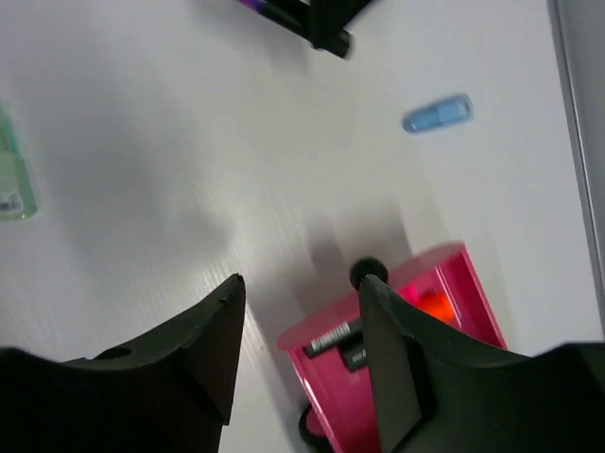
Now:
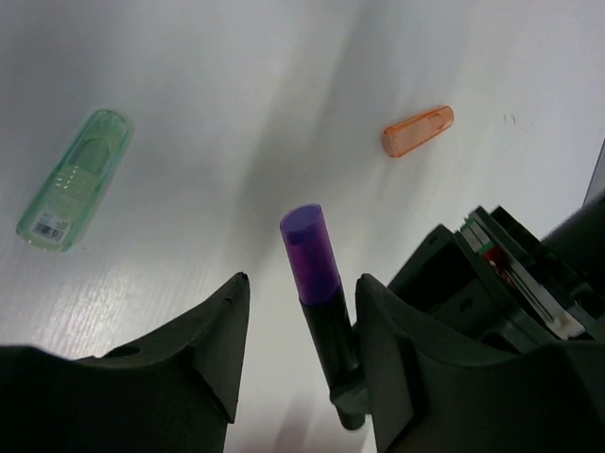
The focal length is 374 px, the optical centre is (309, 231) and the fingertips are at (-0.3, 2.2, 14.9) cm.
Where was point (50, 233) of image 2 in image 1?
[10, 207]
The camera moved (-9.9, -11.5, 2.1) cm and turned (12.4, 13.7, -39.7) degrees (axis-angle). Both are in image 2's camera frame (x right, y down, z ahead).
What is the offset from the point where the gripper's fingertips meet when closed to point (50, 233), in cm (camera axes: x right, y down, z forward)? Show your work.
Same point in image 1: (10, 207)
Lens distortion: small
Without the rotation = (10, 207) rotated by (-12.4, -13.7, 39.7) degrees = (-62, 32)
Shift in y = 32 - 233 = -201 px
Pixels from centre = 32 - 231 = -199 px
Depth = (focal length * move down - pixels from centre * move ahead) / shift = (374 * (-11.5) - (-199) * 2.1) / (-201) = (-4301 - (-417.9)) / (-201) = -3883.1 / (-201) = 19.3 cm
Right of the camera ~ -13.6 cm
Down from the camera ~ 0.1 cm
Offset = (right, down, depth) - fingertips = (-13.6, 0.1, 19.3) - (-0.3, 2.2, 14.9) = (-13.3, -2.1, 4.4) cm
Between the fingers? no
